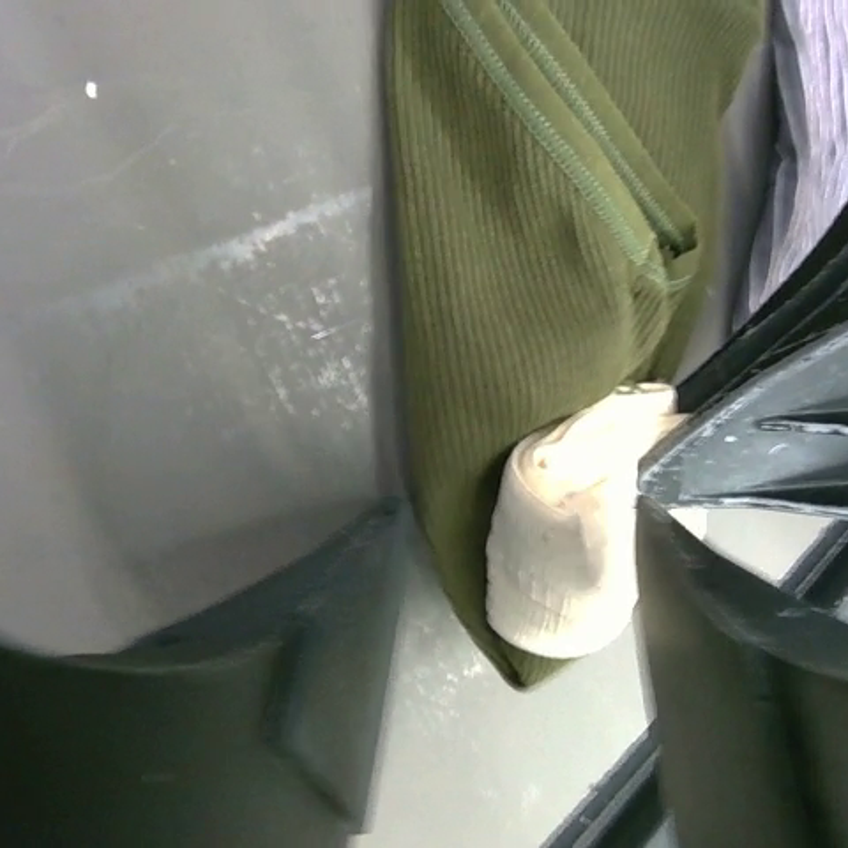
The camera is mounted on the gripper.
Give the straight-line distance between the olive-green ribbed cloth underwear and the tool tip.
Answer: 85 mm
